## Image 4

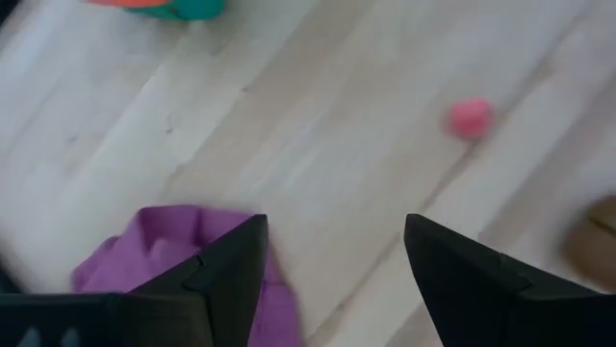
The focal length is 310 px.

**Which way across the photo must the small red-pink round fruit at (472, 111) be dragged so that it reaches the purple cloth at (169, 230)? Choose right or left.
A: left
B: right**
A: left

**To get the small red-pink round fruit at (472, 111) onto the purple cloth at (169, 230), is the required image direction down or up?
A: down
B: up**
A: down

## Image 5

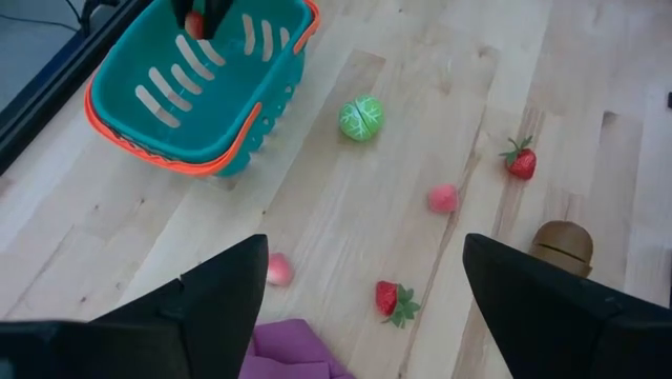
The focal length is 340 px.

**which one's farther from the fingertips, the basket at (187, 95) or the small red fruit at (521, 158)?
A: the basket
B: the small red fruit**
A: the basket

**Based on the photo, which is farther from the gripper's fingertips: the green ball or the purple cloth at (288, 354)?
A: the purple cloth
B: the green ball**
B: the green ball

